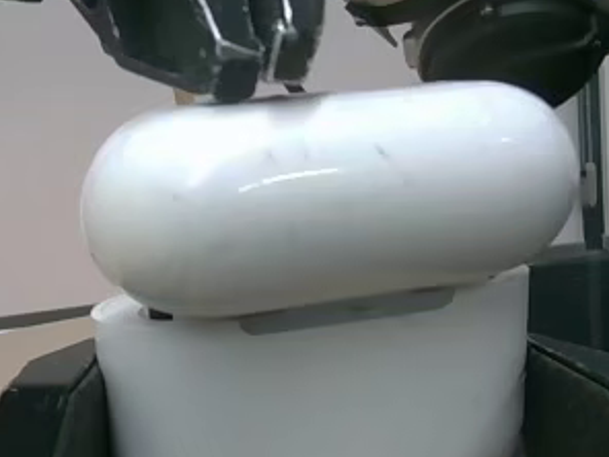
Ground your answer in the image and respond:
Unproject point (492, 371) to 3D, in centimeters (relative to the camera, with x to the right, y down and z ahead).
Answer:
(2.0, 1.6, 8.8)

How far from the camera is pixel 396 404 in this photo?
0.086 metres

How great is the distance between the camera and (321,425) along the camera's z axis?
8.5 cm

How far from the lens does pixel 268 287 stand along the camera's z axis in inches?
2.88

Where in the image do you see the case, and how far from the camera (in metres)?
(313, 307), 0.082 metres

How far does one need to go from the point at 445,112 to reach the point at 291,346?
2.7 centimetres

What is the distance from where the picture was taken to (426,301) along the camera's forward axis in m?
0.084

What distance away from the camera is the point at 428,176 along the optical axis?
2.90 inches

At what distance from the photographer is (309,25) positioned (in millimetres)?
73

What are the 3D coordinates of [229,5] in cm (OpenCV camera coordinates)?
(-0.7, -1.9, 7.2)

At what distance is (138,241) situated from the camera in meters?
0.070

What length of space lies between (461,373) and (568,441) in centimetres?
1.3

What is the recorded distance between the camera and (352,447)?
0.282 feet
